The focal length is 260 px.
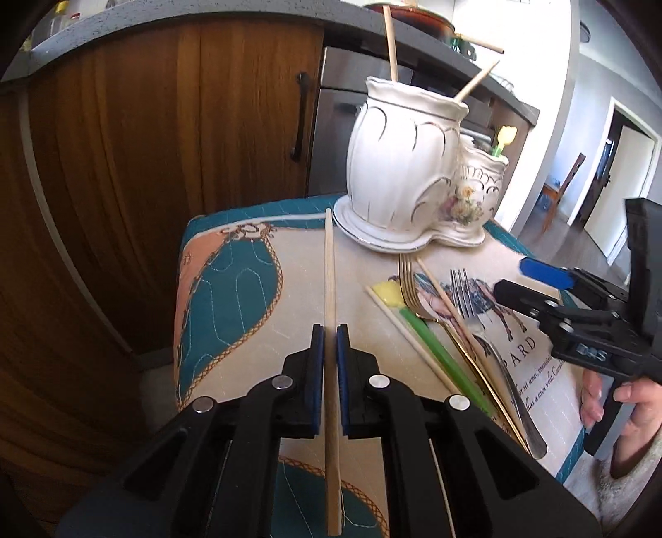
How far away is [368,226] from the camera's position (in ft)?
0.721

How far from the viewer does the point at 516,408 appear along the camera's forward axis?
13.0 cm

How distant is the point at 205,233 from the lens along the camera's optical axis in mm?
224

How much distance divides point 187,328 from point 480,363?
0.216 m

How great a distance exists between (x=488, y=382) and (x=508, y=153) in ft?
3.364

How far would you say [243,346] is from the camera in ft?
0.488

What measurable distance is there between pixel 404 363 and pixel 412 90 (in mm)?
184

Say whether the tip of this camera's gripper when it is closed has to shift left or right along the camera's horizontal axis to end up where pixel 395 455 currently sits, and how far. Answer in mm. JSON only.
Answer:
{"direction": "right", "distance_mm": 16}

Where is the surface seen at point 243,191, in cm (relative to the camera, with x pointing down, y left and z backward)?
(-13.3, 14.0, -39.5)

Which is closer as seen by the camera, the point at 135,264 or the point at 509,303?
the point at 509,303

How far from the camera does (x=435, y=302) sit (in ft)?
0.662

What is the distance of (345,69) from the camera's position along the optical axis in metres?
0.322

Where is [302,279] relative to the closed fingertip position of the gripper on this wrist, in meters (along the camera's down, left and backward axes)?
(-0.028, 0.019, -0.068)

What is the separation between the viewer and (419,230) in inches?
8.71

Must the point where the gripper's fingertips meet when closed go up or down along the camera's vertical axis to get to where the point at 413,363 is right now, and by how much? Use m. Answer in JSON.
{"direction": "down", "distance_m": 0.028}

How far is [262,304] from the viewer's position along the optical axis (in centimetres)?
17.5

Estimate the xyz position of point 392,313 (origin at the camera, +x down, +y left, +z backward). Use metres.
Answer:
(0.032, -0.049, -0.188)

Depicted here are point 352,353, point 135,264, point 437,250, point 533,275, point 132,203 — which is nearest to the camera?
point 352,353

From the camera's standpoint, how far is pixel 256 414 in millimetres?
61

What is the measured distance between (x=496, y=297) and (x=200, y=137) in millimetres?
398

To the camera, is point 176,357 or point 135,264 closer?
point 176,357

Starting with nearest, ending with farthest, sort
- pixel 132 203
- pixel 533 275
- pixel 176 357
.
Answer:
1. pixel 176 357
2. pixel 533 275
3. pixel 132 203

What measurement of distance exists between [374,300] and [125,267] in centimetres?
42.6

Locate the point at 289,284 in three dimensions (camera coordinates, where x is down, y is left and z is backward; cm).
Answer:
(1.0, 2.9, -19.2)

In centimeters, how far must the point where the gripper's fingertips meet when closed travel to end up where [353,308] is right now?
5.9

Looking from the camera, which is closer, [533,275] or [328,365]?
[328,365]

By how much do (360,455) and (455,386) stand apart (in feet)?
0.261
